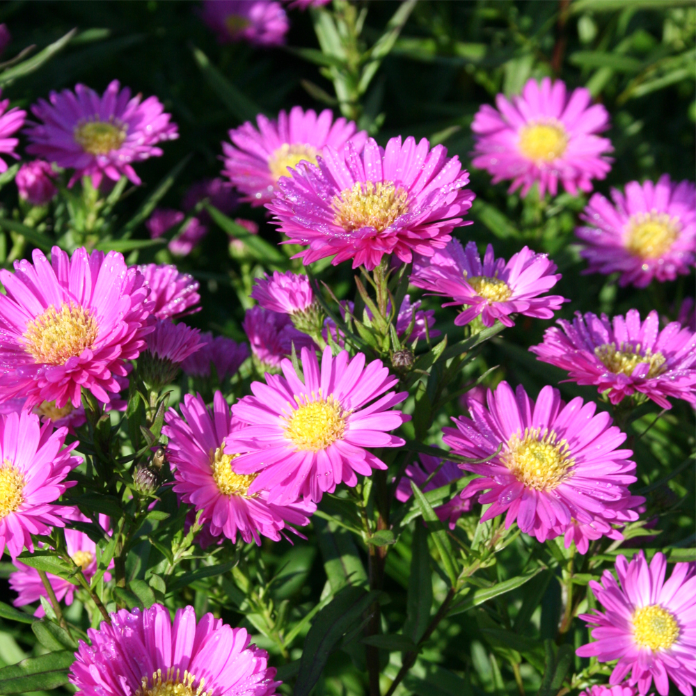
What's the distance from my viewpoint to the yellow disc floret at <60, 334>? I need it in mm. Approximately 189 millimeters.
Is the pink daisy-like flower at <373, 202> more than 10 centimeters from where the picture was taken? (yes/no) Yes.
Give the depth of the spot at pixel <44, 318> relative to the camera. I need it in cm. Approximately 19.2 centimeters.
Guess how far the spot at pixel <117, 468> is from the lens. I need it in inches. Approximately 7.4 inches.
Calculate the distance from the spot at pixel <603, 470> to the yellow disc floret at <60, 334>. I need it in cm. Approximately 9.6 centimeters.
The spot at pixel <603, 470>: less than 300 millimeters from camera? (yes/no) Yes.
